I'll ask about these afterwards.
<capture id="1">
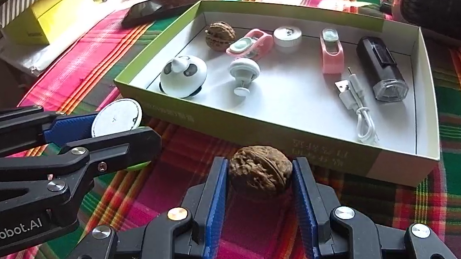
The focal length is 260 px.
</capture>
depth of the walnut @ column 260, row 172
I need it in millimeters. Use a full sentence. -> The depth at the walnut @ column 260, row 172 is 106 millimeters.
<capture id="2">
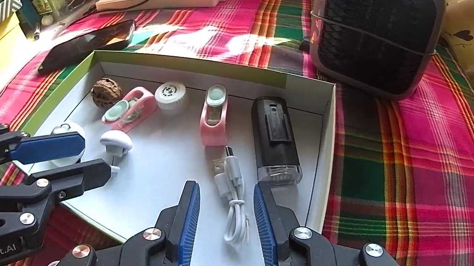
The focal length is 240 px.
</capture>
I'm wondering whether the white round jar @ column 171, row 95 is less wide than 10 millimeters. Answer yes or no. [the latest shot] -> No
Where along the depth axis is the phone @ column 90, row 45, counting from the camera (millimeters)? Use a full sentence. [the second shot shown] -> The phone @ column 90, row 45 sits 286 millimeters from the camera.
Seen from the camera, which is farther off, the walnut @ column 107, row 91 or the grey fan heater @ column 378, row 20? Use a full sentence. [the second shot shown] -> Measured from the camera, the farther of the walnut @ column 107, row 91 and the grey fan heater @ column 378, row 20 is the walnut.
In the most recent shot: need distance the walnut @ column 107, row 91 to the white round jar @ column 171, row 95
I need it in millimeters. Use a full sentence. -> The estimated distance from the white round jar @ column 171, row 95 to the walnut @ column 107, row 91 is 62 millimeters.
